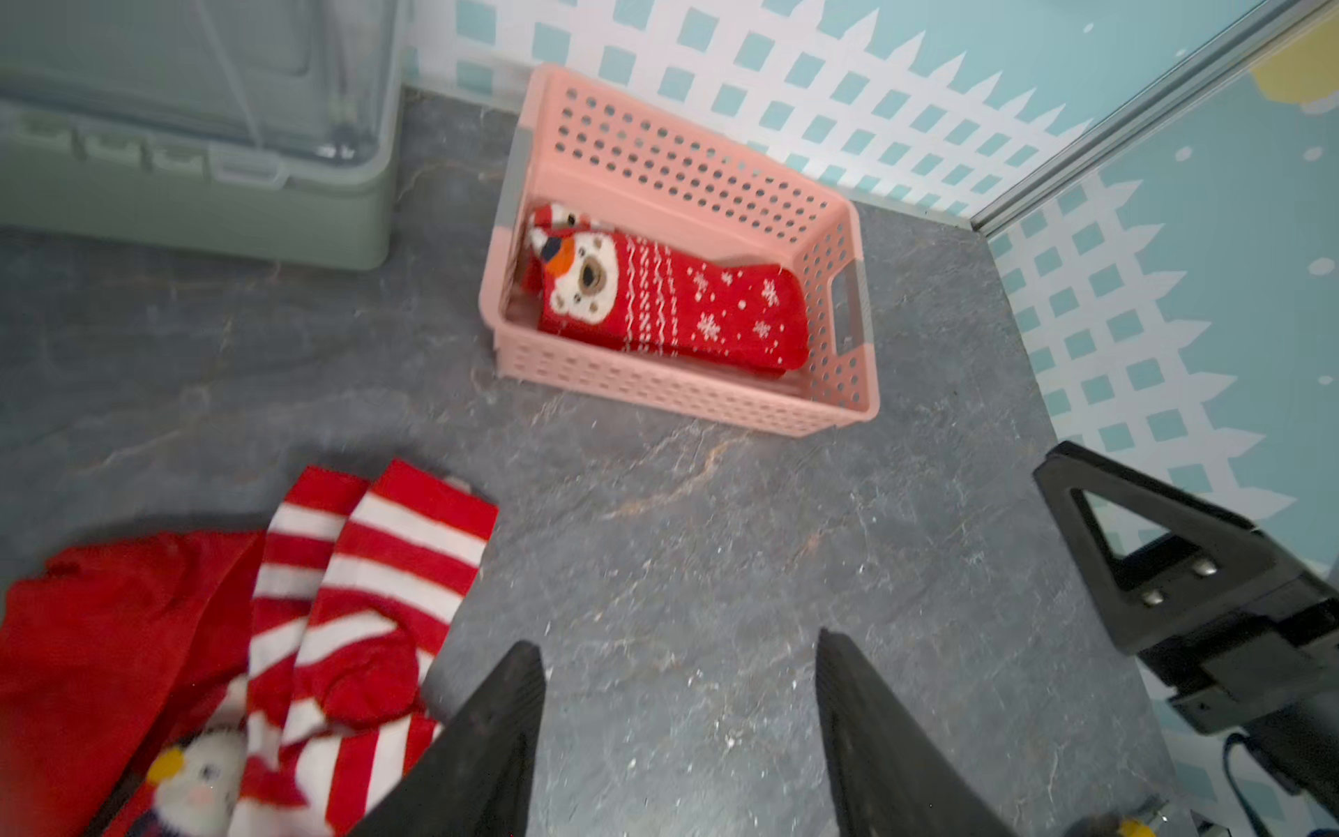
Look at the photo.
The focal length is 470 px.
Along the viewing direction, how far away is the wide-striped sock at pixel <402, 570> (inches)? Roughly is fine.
10 in
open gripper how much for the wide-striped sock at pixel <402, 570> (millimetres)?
71 mm
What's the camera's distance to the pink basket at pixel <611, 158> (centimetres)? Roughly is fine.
40 cm
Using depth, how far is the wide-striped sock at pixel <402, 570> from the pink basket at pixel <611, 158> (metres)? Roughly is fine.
0.33 m
